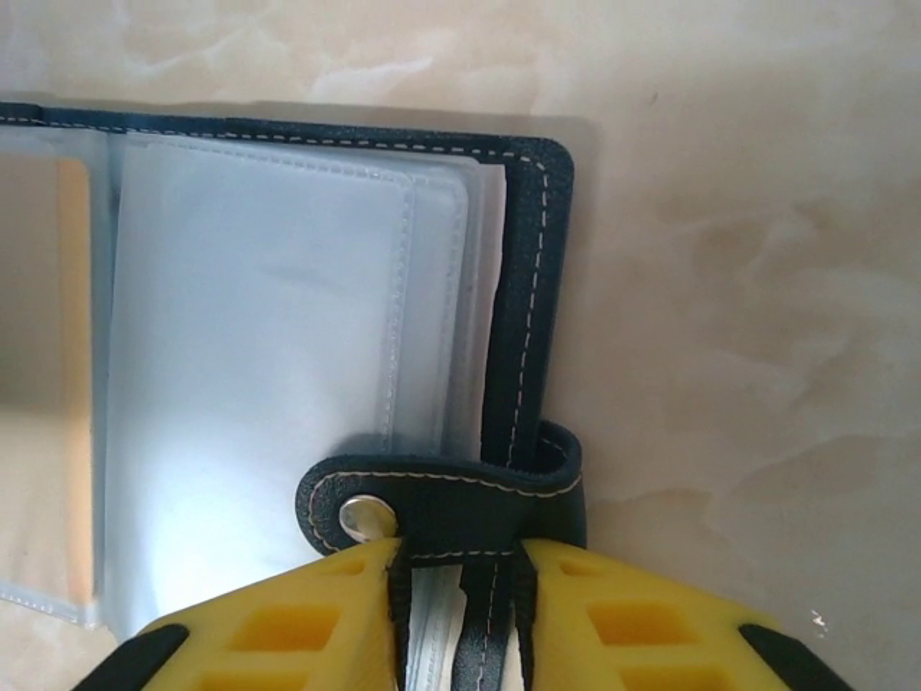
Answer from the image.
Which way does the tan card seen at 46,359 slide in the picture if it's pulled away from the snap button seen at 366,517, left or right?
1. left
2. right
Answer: 1
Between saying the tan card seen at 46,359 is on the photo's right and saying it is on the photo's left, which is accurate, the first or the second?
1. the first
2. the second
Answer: 2
